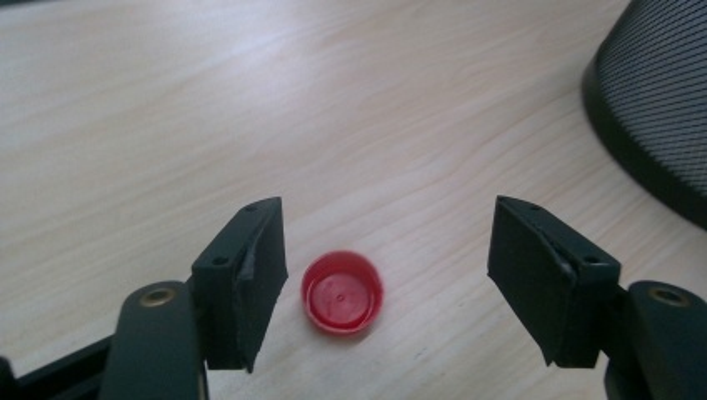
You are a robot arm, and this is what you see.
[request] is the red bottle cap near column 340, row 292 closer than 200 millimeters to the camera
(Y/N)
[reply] Y
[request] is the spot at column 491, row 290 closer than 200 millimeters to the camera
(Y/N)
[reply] Y
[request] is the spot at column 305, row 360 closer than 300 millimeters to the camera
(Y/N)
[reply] Y
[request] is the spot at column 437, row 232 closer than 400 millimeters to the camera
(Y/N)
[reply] Y
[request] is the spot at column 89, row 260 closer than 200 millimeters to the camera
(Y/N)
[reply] Y
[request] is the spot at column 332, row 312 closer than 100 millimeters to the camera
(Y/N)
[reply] N
